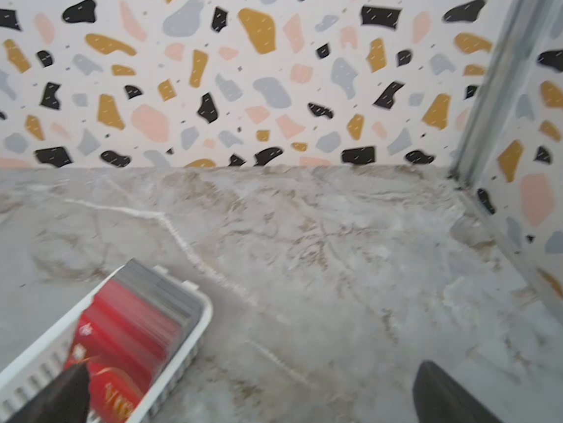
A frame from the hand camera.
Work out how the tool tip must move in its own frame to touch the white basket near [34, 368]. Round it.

17 centimetres left, then 13 centimetres down, then 10 centimetres forward.

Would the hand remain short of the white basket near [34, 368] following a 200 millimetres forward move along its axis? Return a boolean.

False

